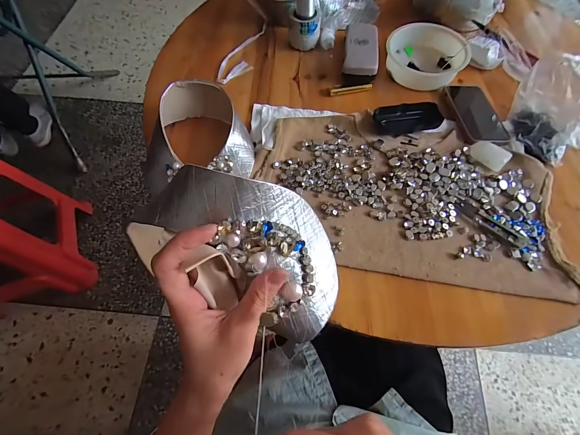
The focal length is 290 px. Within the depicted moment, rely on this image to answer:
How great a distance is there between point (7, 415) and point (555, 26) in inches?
70.36

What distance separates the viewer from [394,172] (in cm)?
44.8

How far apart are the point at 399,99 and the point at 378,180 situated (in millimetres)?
202

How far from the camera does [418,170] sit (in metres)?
0.449

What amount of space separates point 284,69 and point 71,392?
1.152 m

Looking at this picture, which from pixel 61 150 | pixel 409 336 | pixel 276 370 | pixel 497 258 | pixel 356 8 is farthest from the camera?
pixel 61 150

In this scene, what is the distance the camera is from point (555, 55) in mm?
419

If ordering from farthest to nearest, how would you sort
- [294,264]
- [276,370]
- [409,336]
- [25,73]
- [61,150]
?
[25,73], [61,150], [276,370], [409,336], [294,264]

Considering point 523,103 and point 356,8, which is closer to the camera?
point 523,103

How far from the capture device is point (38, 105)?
123.9 cm

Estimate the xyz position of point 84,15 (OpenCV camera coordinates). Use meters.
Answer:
(-1.285, -1.265, 1.833)

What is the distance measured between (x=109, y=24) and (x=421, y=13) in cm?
193.0

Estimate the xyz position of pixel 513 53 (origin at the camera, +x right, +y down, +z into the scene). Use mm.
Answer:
(412, -303, 542)

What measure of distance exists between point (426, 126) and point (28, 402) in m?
1.359

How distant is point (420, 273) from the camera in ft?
1.252

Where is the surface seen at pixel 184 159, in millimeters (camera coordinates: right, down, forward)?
(-165, -91, 461)

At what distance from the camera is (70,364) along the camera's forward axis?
0.969 m

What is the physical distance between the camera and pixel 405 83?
558mm

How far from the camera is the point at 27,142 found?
1.214 meters

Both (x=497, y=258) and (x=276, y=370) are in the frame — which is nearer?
(x=497, y=258)

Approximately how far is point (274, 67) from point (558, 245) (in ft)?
1.799

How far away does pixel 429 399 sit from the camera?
0.418 m
